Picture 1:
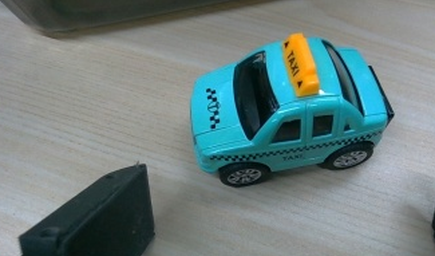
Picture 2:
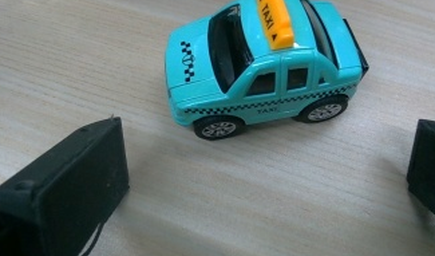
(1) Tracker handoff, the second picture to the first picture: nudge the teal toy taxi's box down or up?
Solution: Down.
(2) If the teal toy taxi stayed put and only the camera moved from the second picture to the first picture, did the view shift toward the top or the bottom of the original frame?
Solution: The top.
